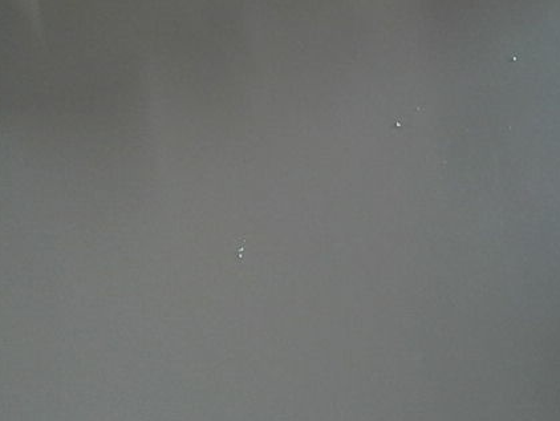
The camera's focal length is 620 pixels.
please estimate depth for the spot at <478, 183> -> 34 cm
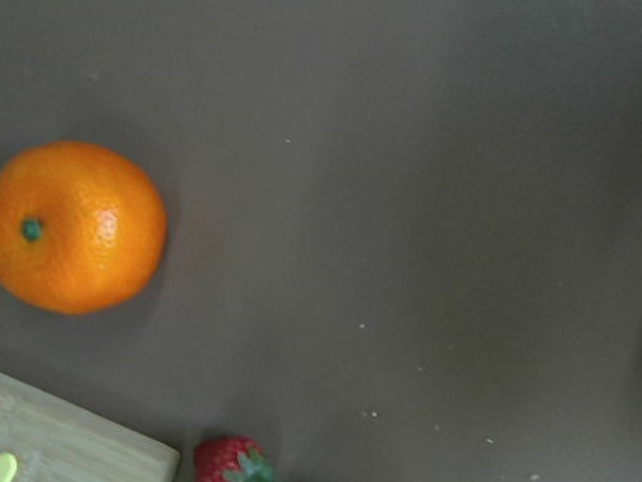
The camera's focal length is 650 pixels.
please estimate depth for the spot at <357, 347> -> 29 cm
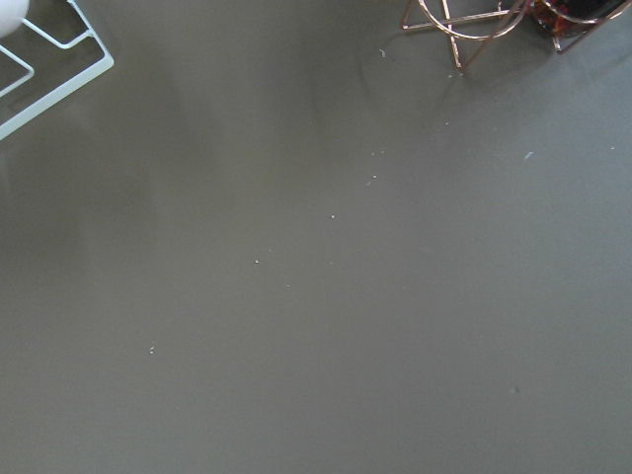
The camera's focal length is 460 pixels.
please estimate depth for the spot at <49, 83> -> 38 cm
